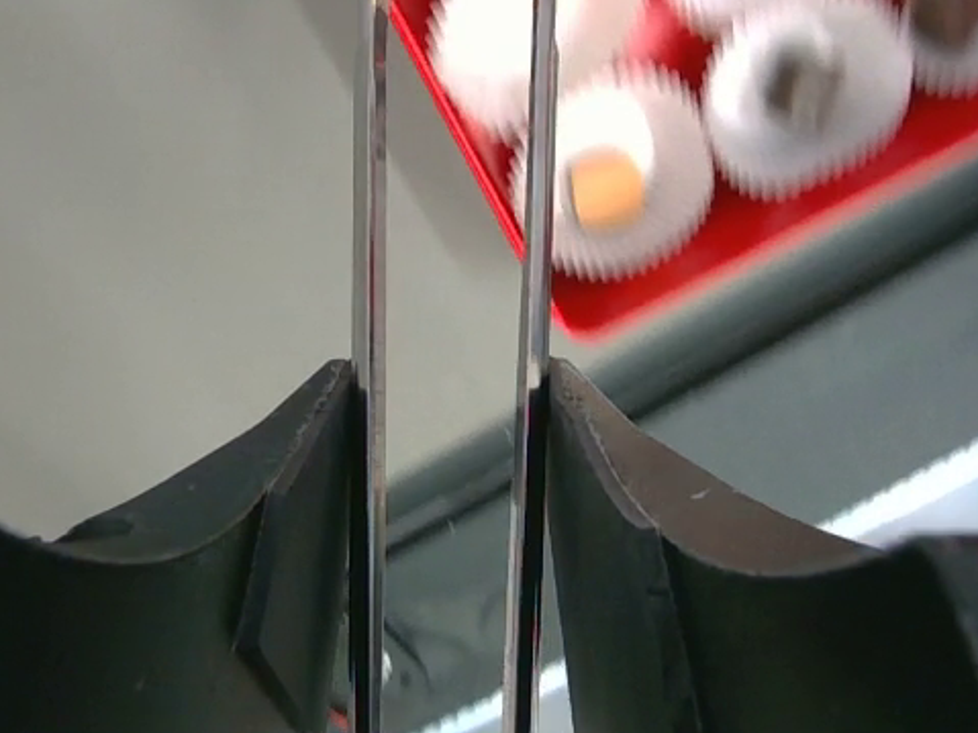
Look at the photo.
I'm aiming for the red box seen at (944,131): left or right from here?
right
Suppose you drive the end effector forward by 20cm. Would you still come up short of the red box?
Nope
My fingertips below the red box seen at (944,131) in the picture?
Yep
